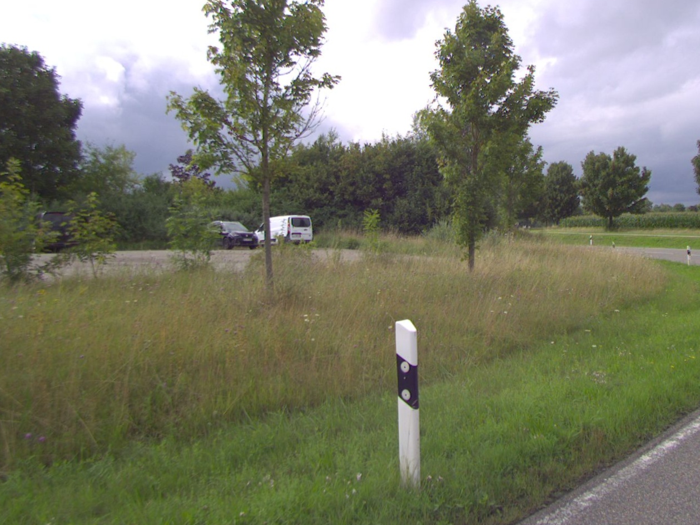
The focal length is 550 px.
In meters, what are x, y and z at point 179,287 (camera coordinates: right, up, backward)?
(-2.84, -0.38, -9.60)

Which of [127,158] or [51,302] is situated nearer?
[51,302]

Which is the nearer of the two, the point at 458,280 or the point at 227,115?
the point at 227,115

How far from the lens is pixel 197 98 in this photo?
990 centimetres

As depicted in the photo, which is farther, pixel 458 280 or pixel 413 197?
pixel 413 197

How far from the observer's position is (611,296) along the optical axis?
11.3 metres

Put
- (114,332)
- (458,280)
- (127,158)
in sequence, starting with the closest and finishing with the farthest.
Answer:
(114,332)
(458,280)
(127,158)

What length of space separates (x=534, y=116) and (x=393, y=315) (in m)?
7.68

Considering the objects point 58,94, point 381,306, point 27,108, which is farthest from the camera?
point 58,94

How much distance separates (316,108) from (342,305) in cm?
354

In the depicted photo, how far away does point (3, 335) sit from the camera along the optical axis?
712 cm

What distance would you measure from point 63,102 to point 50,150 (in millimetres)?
3934

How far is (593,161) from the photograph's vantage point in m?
66.2

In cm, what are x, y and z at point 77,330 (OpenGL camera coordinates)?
(-355, -84, -765)

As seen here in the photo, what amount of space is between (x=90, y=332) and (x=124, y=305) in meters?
2.30

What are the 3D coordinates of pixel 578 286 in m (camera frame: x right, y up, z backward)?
(5.74, -0.59, -13.48)

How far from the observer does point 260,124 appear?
9.26m

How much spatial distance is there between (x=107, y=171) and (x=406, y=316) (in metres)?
34.0

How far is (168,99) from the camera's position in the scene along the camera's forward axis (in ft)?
29.7

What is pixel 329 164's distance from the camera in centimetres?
3981

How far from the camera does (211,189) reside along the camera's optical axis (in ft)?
169

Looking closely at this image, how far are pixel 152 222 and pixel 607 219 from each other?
56.8 m

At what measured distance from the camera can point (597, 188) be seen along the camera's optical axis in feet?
220
